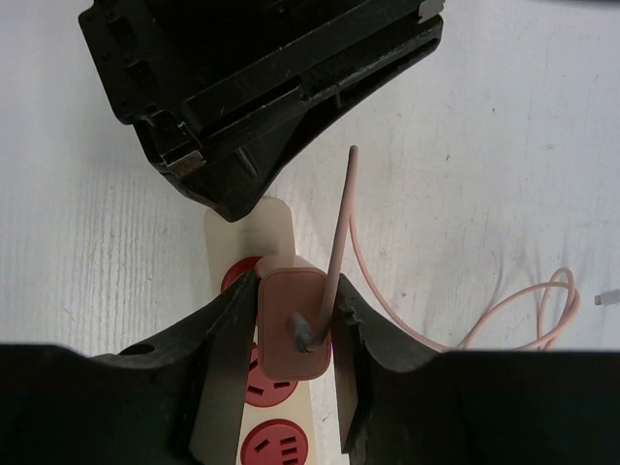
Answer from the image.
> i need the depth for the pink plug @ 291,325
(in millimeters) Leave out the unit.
135
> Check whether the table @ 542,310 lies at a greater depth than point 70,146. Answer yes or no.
yes
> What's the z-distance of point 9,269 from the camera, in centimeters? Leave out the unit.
19.7
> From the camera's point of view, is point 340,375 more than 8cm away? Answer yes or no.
yes
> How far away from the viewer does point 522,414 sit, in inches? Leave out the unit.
1.2
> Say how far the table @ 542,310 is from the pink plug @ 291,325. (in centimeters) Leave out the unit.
22.6
